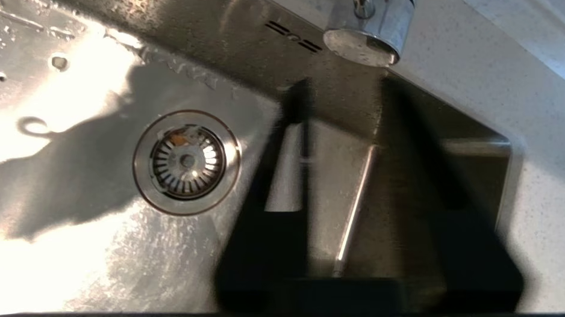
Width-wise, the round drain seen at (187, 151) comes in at 4.6 inches.
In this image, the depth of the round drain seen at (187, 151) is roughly 17.8 inches.
